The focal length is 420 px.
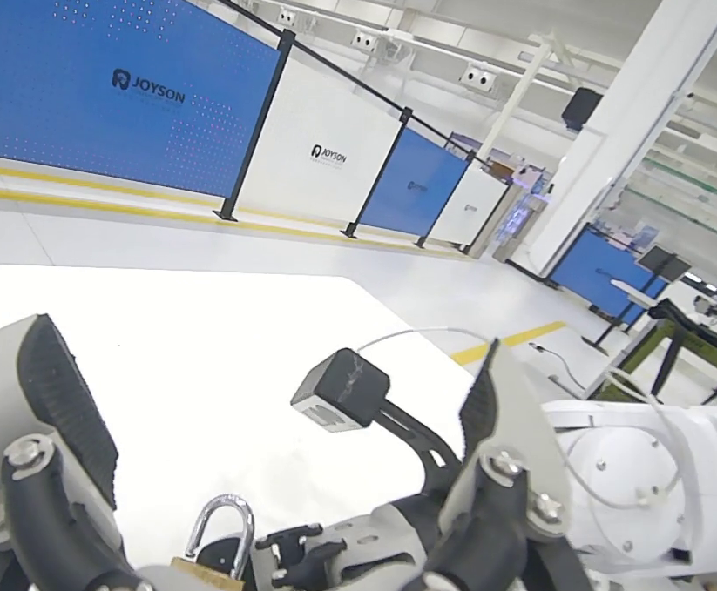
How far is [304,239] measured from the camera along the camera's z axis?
3.011 meters

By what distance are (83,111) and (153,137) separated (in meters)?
0.372

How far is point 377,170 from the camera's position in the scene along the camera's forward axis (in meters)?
3.622

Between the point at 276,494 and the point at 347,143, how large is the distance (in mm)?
3129

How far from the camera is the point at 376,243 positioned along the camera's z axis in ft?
12.937

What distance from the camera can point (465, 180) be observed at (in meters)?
4.714

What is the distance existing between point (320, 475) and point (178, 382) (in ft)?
0.547

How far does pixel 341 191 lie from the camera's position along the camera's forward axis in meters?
3.458

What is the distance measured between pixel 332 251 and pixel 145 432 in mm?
2789

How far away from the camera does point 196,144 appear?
2313mm

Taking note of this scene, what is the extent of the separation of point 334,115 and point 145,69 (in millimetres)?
1348

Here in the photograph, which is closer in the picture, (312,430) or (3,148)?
(312,430)

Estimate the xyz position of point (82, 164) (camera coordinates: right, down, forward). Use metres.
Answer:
(-1.355, -0.658, 1.902)

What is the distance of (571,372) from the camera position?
3.366 metres

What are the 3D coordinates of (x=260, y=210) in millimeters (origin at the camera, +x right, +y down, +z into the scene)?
(-703, -612, 2963)

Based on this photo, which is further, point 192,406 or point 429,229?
point 429,229

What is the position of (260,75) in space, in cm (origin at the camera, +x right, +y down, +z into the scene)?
(-55.1, -125.4, 238.2)

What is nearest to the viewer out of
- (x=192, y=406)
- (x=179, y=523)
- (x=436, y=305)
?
(x=179, y=523)

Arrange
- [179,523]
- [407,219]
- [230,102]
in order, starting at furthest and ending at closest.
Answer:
[407,219] → [230,102] → [179,523]

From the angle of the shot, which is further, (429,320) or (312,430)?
(429,320)

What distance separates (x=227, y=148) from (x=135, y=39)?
764mm

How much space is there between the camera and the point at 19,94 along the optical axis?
1.563 meters

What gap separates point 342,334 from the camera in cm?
66.0
